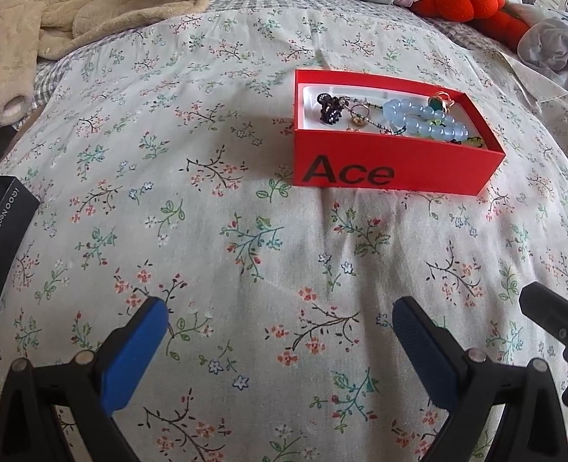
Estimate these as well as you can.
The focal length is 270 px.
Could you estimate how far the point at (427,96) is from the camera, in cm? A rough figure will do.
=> Roughly 21 cm from the viewpoint.
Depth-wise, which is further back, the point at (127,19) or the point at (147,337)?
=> I think the point at (127,19).
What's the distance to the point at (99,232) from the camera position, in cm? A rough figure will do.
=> Depth: 19 cm.
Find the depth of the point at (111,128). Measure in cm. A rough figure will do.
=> I'd estimate 26 cm.
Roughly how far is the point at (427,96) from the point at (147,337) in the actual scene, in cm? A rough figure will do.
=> It comes to 29 cm.
